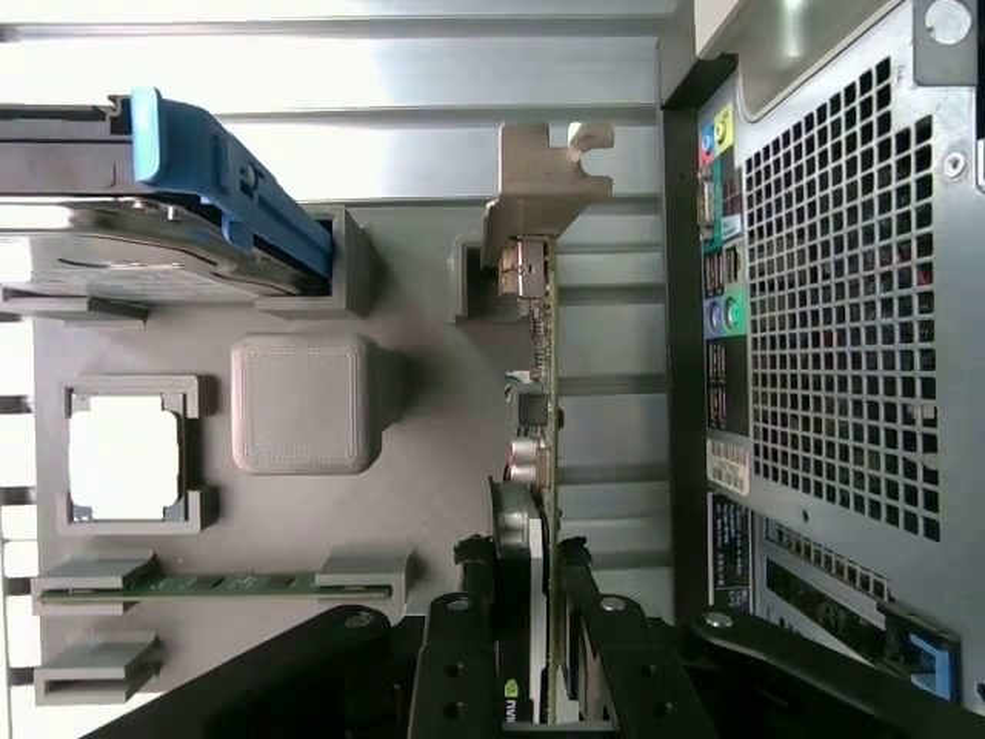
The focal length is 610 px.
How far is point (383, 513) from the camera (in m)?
0.263
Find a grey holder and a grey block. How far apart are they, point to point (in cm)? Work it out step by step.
Grey holder: at (316, 396), depth ≈ 12.0 cm
Grey block: at (100, 670), depth ≈ 23.6 cm
Gap in the image plane ≈ 16.3 cm
Depth gap = 23.6 − 12.0 = 11.6 cm
Distance = √(gap in the image plane² + depth gap²) = √(16.3² + 11.6²) = 20.0 cm
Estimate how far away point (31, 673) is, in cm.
26.5
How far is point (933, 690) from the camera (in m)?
0.128
